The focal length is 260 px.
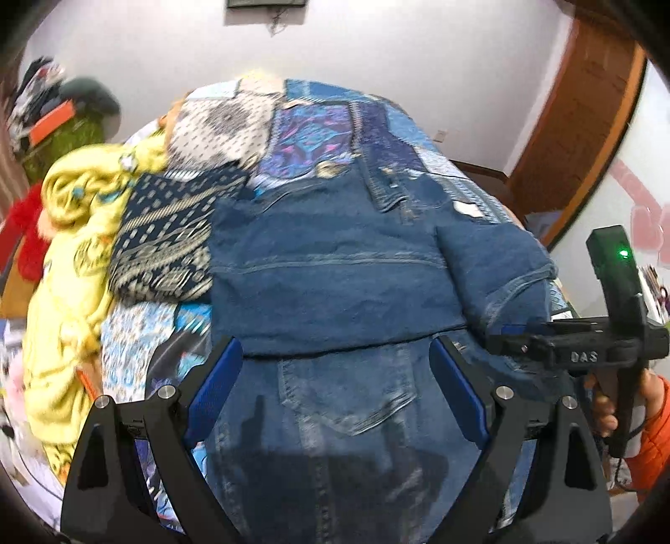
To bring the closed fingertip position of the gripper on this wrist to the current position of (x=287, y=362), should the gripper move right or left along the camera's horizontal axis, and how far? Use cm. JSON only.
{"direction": "left", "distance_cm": 4.0}

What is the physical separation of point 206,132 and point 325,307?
1.544 ft

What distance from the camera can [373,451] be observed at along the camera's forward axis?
14.5 centimetres

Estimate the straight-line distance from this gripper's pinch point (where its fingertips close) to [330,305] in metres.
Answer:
0.109

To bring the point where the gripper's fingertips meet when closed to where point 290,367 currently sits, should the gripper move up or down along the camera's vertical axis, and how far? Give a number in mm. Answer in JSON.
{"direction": "down", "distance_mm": 49}

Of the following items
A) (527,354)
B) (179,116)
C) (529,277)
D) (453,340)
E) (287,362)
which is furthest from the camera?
(179,116)

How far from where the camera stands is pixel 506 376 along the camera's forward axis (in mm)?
197

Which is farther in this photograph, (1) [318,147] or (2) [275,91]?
(2) [275,91]

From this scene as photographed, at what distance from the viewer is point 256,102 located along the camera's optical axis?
1.653 ft

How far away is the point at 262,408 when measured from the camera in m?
0.172

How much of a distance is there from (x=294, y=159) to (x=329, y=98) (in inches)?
12.13

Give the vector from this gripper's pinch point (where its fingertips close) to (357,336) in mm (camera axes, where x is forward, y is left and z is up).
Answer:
(94, -21, -25)

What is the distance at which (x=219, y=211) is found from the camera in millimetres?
286

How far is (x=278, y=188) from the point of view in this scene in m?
0.337

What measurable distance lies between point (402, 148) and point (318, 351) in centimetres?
57.3

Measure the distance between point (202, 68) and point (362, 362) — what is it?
1537 millimetres

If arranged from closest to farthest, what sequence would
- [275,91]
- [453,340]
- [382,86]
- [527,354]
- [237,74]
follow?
[527,354], [453,340], [275,91], [237,74], [382,86]

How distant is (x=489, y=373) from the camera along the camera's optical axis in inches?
7.96

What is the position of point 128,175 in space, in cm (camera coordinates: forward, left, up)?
(31.2, 35.3, 16.2)

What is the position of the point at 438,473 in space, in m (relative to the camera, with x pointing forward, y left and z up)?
(0.124, -0.071, -0.140)

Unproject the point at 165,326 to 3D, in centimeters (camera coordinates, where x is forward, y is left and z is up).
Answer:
(25.6, 20.4, -6.8)

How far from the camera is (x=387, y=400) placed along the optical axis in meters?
0.185

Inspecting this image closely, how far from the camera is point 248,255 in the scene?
10.69 inches

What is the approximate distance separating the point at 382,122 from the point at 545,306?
22.61 inches

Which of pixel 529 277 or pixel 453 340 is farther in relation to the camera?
pixel 529 277

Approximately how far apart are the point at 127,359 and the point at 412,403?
1.021 feet

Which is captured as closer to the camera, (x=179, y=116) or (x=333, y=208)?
(x=333, y=208)
